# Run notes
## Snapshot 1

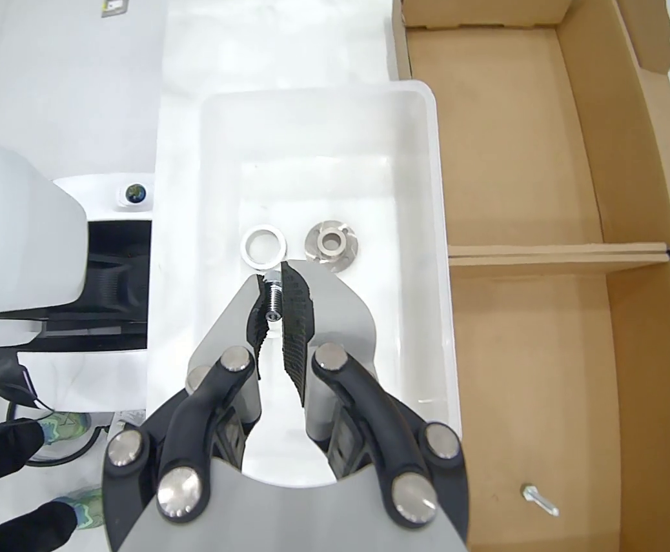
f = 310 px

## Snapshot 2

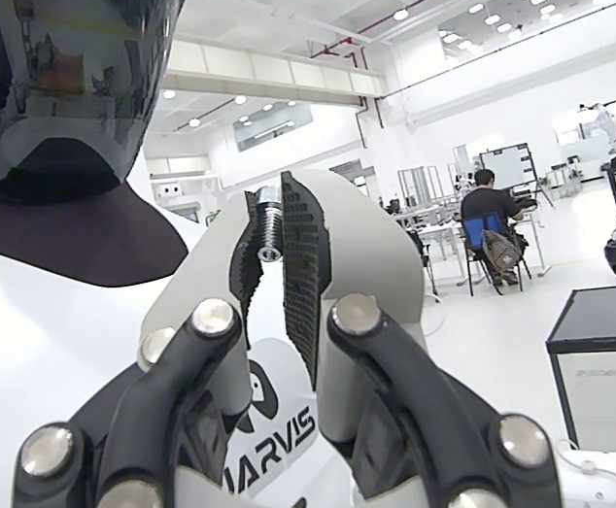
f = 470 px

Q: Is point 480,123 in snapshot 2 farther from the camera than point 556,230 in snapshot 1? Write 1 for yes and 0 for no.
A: 1
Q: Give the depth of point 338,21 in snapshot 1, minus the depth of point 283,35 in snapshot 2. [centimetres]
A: -583.1 centimeters
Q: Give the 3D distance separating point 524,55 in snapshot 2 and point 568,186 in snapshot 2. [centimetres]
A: 202.1 centimeters
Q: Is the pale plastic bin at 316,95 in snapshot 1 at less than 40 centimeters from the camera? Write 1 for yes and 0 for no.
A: 1
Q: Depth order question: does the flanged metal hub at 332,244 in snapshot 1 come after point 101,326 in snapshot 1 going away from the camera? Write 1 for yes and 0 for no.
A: 0
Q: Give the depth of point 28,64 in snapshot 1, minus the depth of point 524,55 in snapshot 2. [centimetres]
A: -493.6 centimeters
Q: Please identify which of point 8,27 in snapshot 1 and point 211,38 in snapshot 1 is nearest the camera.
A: point 211,38 in snapshot 1
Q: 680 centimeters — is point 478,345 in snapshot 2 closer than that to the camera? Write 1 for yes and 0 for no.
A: 1
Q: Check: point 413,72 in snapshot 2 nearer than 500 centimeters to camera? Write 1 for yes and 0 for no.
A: 0
